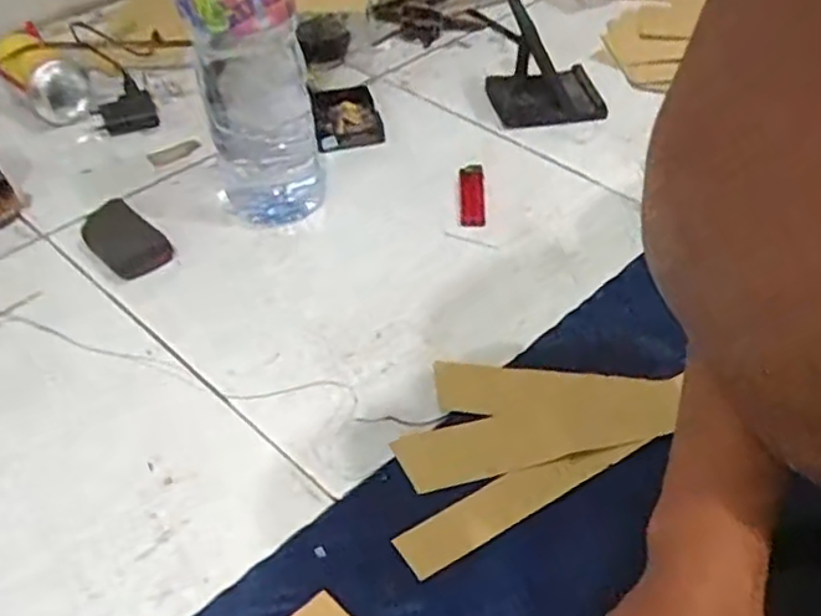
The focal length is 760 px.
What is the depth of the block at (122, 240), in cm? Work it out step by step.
Endpoints: (94, 211), (158, 269)
True size ≈ 7.5 cm
Apparent size = √((158 - 94)² + (269 - 211)²) = 86 px
Distance from the camera = focal length · true size / apparent size = 760 · 7.5 / 86 = 66.3 cm
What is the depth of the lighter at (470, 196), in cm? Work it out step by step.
Endpoints: (470, 165), (473, 228)
True size ≈ 5.8 cm
Apparent size = √((473 - 470)² + (228 - 165)²) = 63 px
Distance from the camera = focal length · true size / apparent size = 760 · 5.8 / 63 = 70.0 cm
